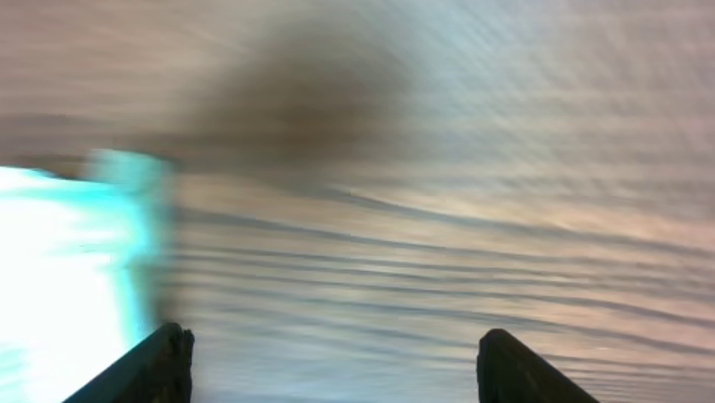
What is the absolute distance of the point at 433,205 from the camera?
15.6cm

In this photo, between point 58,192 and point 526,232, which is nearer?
point 58,192

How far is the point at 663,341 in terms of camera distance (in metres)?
0.163

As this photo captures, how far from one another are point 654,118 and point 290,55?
0.378 feet

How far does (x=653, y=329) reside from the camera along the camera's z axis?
162mm

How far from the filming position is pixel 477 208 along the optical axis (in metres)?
0.156

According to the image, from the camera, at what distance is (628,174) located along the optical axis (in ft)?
0.503

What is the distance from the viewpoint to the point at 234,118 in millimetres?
151

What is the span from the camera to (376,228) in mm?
157

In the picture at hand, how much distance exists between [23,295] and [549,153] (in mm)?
165

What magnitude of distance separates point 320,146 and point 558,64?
0.256 ft

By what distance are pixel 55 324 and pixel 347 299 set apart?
0.089m

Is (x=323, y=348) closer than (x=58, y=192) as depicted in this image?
No

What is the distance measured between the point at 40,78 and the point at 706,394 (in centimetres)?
24.3

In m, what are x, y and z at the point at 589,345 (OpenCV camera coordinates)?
(0.077, 0.048, 0.163)

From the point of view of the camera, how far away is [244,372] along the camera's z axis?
0.545 feet

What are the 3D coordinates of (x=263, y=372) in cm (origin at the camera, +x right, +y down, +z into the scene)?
(-3.2, 5.8, 16.6)

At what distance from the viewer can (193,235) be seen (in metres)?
0.158

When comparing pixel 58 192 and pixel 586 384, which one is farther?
pixel 586 384

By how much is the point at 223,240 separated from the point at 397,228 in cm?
5.7

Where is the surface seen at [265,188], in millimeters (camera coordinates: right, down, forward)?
(-30, -4, 155)
